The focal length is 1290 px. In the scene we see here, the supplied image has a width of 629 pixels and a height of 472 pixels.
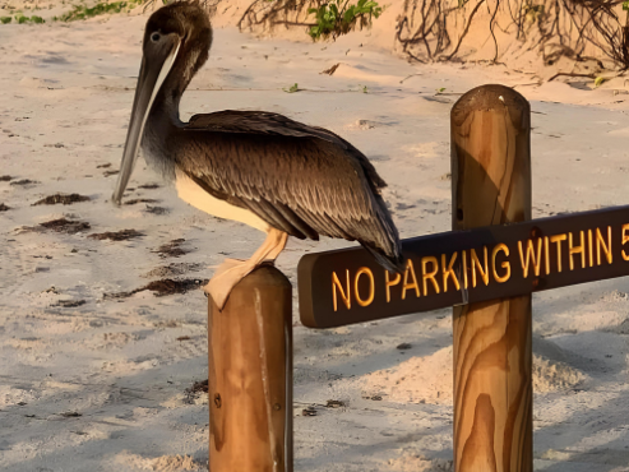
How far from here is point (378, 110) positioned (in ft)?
30.4

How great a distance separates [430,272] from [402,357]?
2375 mm

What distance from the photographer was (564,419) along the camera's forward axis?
14.7ft

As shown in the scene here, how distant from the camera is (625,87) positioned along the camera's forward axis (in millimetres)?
10547

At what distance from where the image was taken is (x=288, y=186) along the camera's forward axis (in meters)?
2.83

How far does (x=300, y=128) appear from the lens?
9.35ft

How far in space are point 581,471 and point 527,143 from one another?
4.66 ft

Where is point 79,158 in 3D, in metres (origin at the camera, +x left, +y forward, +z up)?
(1.48, 8.08, 0.49)

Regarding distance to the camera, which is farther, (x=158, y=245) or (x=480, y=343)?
(x=158, y=245)

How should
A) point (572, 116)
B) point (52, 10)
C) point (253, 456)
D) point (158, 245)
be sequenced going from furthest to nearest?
point (52, 10) → point (572, 116) → point (158, 245) → point (253, 456)

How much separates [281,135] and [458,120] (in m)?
0.42

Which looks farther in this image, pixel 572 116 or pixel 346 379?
pixel 572 116

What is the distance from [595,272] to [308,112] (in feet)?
20.9

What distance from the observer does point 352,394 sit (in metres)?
4.68

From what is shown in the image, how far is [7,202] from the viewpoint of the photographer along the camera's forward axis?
23.9 ft

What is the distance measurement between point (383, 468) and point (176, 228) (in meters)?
3.11

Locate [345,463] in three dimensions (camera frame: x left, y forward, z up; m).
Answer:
(-0.10, 4.01, -0.71)

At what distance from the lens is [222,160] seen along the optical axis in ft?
9.30

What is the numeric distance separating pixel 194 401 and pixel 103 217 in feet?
8.48

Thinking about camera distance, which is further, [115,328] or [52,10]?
[52,10]

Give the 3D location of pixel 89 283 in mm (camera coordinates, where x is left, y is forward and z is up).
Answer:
(1058, 6024, -226)

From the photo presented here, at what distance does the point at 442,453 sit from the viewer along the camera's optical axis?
413cm

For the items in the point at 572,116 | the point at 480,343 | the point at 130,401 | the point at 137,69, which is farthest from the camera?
the point at 137,69
